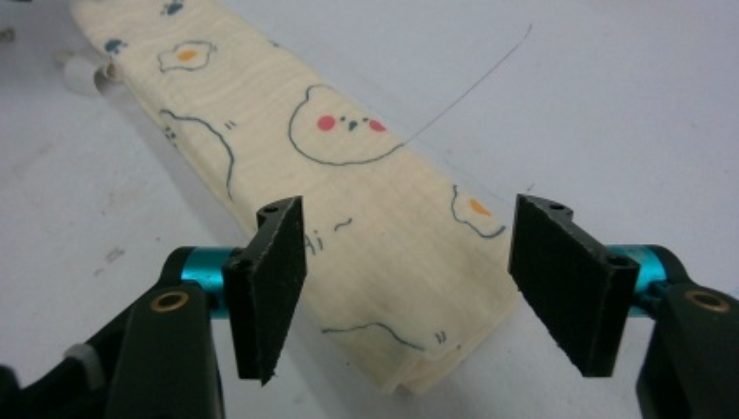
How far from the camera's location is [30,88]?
9.56 inches

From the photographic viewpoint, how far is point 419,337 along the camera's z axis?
4.24 inches

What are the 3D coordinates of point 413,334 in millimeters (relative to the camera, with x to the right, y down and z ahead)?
(13, 36, 108)

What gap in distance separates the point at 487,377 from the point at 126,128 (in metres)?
0.220

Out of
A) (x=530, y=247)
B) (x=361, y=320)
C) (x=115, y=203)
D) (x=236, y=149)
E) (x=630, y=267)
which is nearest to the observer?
(x=630, y=267)

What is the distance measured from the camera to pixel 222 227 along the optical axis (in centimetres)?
16.9

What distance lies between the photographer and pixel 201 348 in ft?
0.179

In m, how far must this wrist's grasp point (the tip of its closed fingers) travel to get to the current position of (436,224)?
0.026

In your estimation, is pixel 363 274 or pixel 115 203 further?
pixel 115 203

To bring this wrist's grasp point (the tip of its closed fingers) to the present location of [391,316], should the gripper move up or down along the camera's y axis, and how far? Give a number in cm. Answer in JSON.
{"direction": "down", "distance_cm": 2.6}

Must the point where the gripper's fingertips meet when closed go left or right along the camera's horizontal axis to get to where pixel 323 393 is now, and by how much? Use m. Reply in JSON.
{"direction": "left", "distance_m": 0.025}

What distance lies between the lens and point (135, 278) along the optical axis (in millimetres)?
164

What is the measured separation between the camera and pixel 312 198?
0.473ft

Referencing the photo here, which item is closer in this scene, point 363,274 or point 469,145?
point 363,274

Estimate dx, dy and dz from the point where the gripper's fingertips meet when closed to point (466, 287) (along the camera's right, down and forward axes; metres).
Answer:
(0.022, 0.018, 0.009)

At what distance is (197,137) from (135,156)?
0.206 ft

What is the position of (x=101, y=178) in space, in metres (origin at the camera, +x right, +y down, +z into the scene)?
(-0.138, -0.016, 0.195)

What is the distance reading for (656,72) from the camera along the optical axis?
173 mm

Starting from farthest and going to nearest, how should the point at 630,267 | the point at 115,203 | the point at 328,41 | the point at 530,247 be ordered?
the point at 328,41
the point at 115,203
the point at 530,247
the point at 630,267

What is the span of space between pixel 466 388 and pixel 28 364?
0.564ft

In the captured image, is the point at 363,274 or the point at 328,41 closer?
the point at 363,274

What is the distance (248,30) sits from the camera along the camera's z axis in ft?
0.662

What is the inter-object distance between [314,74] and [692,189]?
16.4 centimetres

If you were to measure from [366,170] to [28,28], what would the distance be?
306mm

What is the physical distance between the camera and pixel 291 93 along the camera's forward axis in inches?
6.73

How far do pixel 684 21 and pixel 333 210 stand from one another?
19.6cm

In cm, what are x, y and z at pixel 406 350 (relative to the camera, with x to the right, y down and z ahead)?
(1.0, 3.9, 10.5)
